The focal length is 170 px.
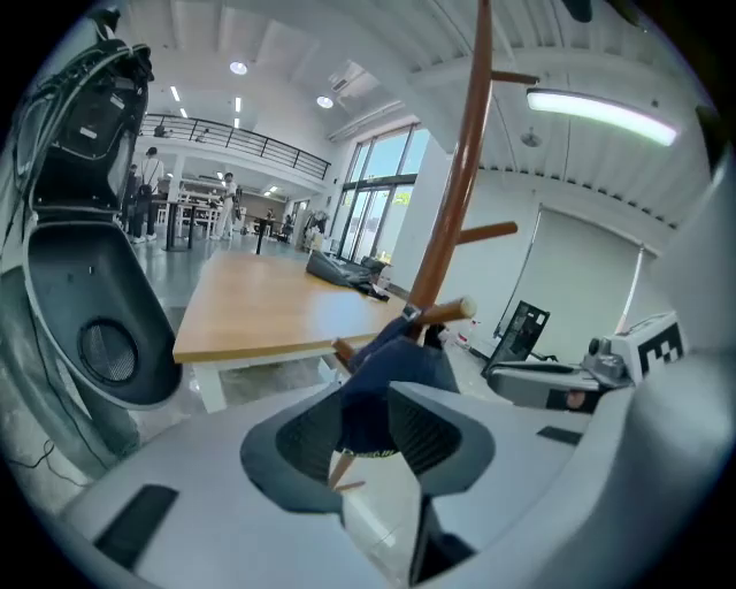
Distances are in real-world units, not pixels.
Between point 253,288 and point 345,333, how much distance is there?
1.250 feet

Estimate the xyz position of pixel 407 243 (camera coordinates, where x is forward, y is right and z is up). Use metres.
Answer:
(3.457, 0.852, 1.092)

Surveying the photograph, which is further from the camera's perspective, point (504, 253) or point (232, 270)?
point (504, 253)

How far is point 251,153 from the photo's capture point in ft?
13.298

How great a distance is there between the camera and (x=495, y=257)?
2.320 meters

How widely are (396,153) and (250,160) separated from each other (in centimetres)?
458.1

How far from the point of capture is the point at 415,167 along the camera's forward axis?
342.0 centimetres

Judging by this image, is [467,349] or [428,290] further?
[467,349]

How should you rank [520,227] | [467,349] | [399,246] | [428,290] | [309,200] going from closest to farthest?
1. [428,290]
2. [520,227]
3. [467,349]
4. [399,246]
5. [309,200]

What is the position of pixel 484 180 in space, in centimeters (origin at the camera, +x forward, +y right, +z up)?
(225.6, 198.1, 194.8)

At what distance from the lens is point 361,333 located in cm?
51.6

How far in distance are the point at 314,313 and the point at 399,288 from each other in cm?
324.1

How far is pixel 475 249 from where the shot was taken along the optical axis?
253.3 cm

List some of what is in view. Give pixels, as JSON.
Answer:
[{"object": "short wooden peg", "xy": [446, 310]}]

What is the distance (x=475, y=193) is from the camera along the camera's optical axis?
241.6 cm

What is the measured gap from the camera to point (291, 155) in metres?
4.768

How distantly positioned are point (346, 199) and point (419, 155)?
2.739 metres

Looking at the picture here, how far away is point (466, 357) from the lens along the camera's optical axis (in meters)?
2.449
